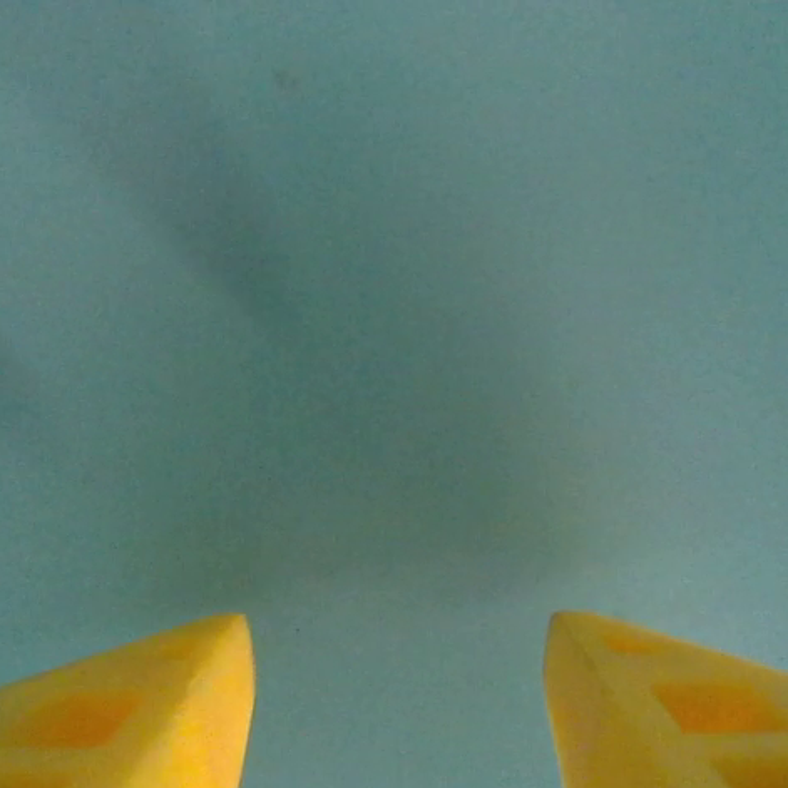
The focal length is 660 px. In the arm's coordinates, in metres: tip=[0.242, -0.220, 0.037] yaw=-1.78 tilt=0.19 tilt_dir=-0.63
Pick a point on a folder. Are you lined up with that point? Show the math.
Folder: at (387, 301)
Spot straight below the gripper: (388, 571)
Offset right in the image ≈ 0.001 m
Offset up in the image ≈ 0.046 m
Image right, in the arm's axes = (cos(yaw), sin(yaw)) = (cos(-1.78), sin(-1.78)) = (-0.208, -0.978)
Image up, in the arm's axes = (-sin(yaw), cos(yaw)) = (0.978, -0.208)
Move = offset right * image right + offset up * image up = 0.001 * (-0.208, -0.978) + 0.046 * (0.978, -0.208) = (0.045, -0.011) m
New position = tip + move = (0.242, -0.220) + (0.045, -0.011) = (0.287, -0.231) m
Length of the move = sqrt(0.045^2 + (-0.011)^2) = 0.046 m
Lined up (within 0.02 m)? 0.046 >= 0.02, so no
